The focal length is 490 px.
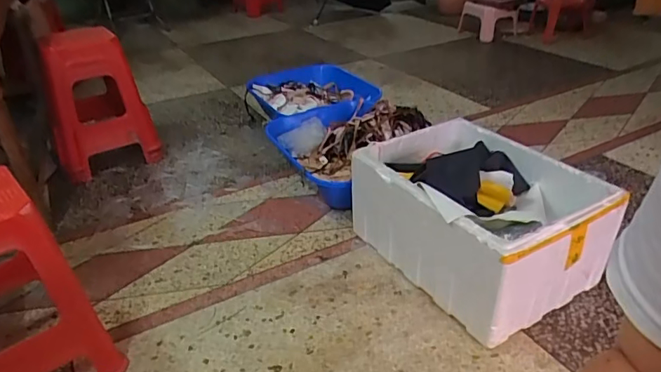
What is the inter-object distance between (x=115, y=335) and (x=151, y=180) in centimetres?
76.8

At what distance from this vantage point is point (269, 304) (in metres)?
1.314

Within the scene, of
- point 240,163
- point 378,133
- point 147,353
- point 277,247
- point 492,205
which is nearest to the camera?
point 147,353

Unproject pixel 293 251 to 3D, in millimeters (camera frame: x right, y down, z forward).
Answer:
(-112, 200, 1497)

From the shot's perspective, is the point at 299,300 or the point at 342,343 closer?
the point at 342,343

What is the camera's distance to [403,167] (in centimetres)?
144.6

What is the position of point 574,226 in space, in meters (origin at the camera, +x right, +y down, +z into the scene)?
(0.545, 0.090, 1.105)

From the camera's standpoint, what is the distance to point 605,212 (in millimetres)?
1157

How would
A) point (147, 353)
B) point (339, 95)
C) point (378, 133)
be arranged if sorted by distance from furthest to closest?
1. point (339, 95)
2. point (378, 133)
3. point (147, 353)

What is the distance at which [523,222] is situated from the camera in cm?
124.0

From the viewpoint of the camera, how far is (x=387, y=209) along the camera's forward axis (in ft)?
4.226

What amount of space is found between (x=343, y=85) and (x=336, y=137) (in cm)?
57.8

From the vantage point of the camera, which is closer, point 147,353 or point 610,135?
point 147,353

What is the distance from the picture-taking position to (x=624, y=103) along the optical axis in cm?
237.3

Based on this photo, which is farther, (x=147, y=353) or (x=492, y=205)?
(x=492, y=205)

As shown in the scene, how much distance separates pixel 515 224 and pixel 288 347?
0.638m

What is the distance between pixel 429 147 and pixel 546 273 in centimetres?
53.0

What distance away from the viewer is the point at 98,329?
113.0 cm

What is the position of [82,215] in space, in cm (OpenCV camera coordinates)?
(-86.8, 10.4, 170.9)

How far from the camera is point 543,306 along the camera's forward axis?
1191mm

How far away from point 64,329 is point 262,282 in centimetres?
50.8

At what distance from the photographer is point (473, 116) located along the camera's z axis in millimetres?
2292

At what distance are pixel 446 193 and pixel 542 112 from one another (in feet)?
4.280
